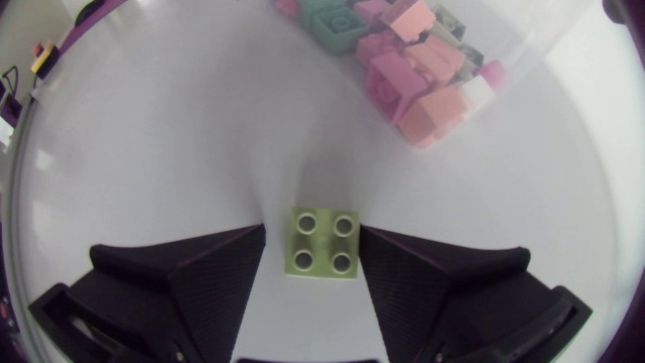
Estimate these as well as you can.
Tell me if the lime brick would slide into a 51 millimetres opening without touching the sides.
Yes.

